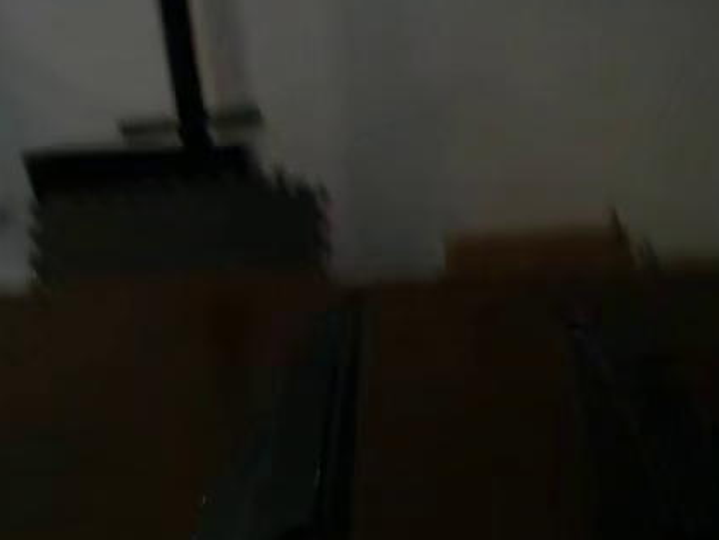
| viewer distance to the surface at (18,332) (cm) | 45.1 |
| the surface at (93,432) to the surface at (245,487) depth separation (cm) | 29.5 |
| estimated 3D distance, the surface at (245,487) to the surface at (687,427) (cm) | 4.9 |
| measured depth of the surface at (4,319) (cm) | 46.6 |
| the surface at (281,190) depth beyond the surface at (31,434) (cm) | 78.7 |
